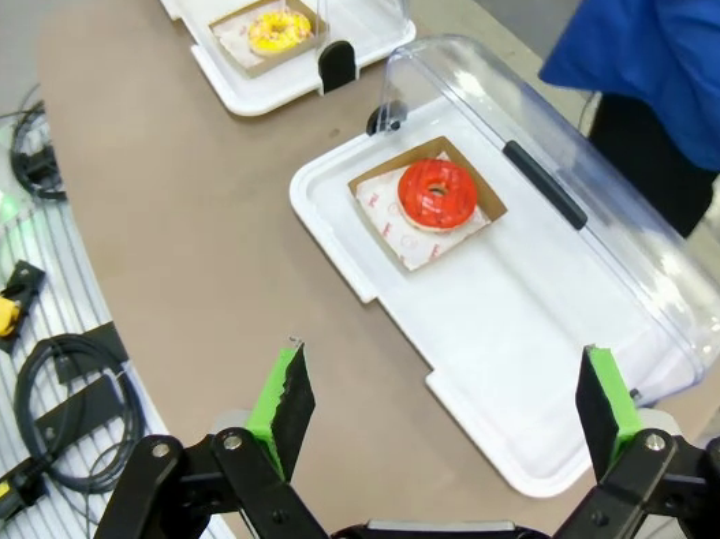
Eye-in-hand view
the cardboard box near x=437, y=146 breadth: 143 millimeters
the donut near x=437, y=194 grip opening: 91 millimeters
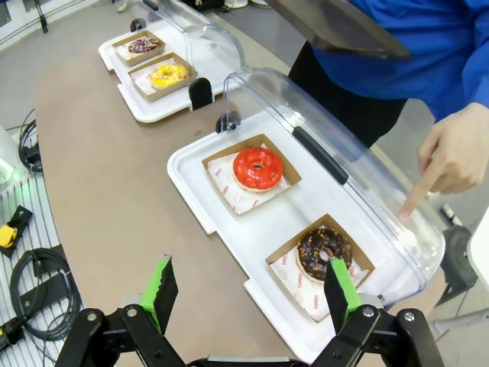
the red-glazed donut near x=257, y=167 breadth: 90 millimeters
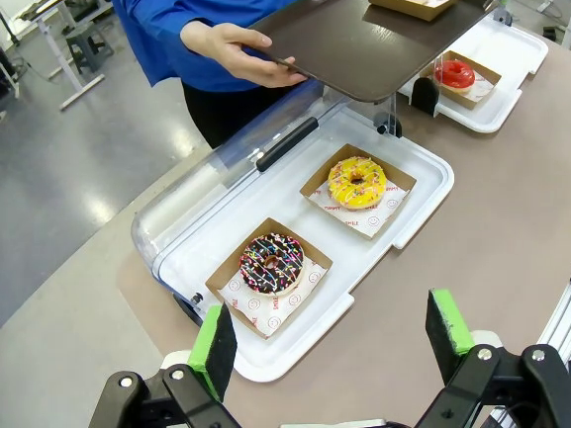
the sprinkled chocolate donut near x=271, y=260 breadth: 90 millimeters
